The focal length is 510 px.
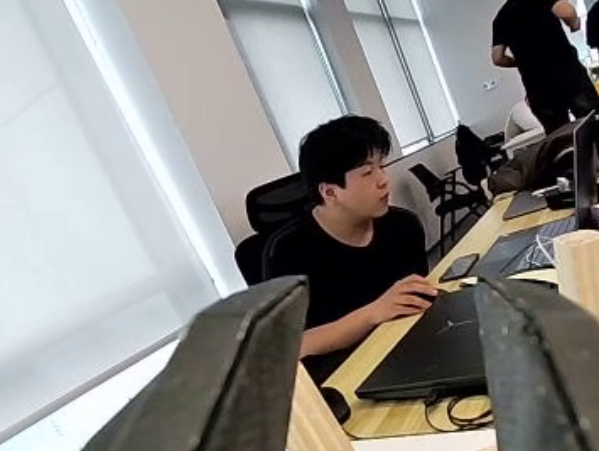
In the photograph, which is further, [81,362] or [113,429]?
[81,362]

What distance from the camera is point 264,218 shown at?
5.642 ft

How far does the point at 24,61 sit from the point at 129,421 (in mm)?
1972

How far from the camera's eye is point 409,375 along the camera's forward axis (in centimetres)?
68.8

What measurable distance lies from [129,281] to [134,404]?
1808 millimetres

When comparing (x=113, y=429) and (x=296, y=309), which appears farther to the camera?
(x=296, y=309)

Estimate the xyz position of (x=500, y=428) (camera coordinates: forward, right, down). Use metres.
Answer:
(0.080, 0.033, 0.034)

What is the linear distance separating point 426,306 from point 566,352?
955mm

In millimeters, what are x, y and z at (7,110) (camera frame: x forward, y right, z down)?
(1699, -833, -329)

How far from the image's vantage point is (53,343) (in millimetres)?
1568

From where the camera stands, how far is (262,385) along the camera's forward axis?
0.246 feet

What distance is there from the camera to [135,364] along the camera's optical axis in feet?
5.66

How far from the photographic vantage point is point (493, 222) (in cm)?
150.0

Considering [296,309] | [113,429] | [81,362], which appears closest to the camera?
[113,429]

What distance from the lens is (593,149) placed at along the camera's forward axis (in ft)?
3.13

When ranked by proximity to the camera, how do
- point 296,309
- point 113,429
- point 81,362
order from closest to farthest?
point 113,429 → point 296,309 → point 81,362

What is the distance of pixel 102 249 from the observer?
5.777ft

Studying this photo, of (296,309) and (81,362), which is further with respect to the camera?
(81,362)

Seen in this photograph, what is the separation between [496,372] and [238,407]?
0.04 meters

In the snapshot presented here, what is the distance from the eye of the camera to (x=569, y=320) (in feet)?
0.22

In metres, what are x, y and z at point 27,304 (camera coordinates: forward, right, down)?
(1.556, -0.731, 0.223)

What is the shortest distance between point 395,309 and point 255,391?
0.98m

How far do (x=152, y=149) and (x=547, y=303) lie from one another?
74.52 inches
